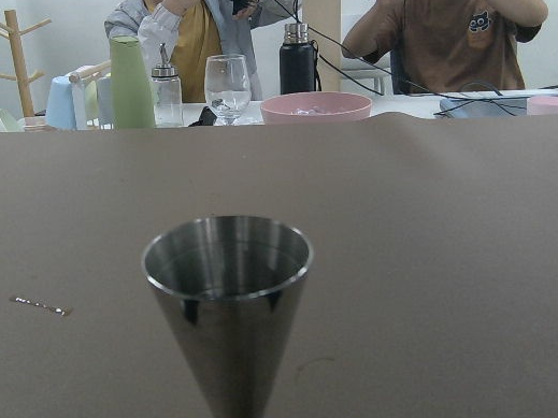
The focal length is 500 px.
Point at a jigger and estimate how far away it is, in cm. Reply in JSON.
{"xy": [226, 275], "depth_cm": 16.1}
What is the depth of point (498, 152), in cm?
55.4
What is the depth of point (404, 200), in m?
0.45
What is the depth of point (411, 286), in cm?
31.9
